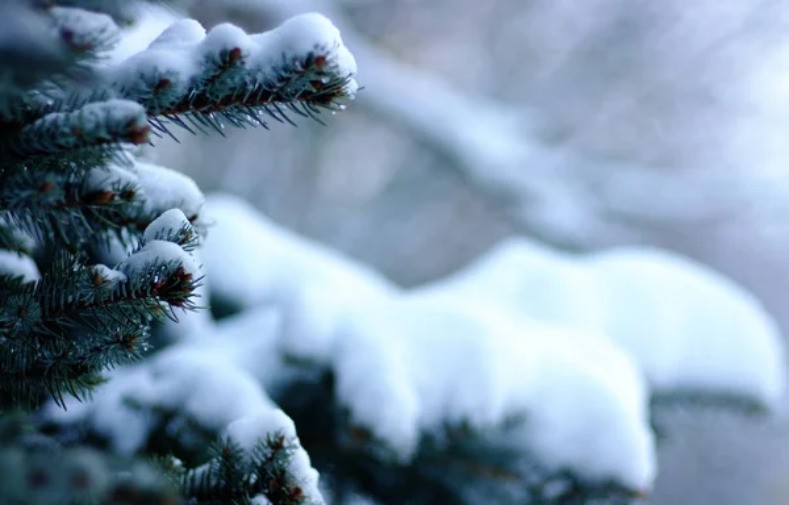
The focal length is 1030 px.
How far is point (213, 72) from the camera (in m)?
0.63
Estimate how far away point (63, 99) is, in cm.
62.8
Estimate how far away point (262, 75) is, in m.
0.63
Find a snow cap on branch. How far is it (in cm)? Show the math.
Pixel: (239, 70)
Opposite edges: (108, 78), (353, 62)
Size in pixels = sqrt((353 - 108)^2 + (78 - 62)^2) = 246 px
True size ≈ 15.0 cm
Distance from the camera = focal length * true size / size in pixels = 1030 * 15.0 / 246 = 62.8 cm
